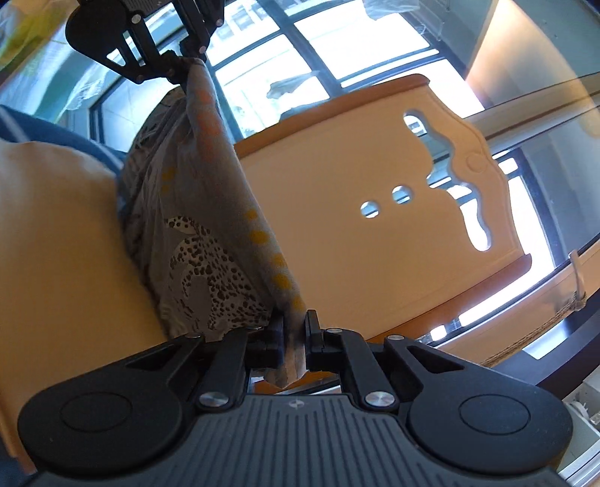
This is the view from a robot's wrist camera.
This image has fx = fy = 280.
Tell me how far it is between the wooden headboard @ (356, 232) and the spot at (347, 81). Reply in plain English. Close to 2.201 m.
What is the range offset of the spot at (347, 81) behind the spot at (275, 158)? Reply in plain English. By about 1.618 m.
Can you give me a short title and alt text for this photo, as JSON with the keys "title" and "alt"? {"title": "Grey Cloth Between Two Grippers", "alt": "Tilted view of a grey cloth with a spotted animal print hanging between black grippers, with a pale wooden panel with cut-outs and bright windows behind."}
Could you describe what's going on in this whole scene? A black gripper at the bottom of the view is up against a hanging grey cloth with a spotted animal print and yellow and orange dots, while another dark gripper-like device holds the cloth from above. Behind it is a tilted view of a pale wooden panel with cut-out shapes, which looks like a headboard or the end of a bed. Bright windows with dark frames fill the background.
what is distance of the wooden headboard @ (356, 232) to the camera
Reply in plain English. 0.384 m.
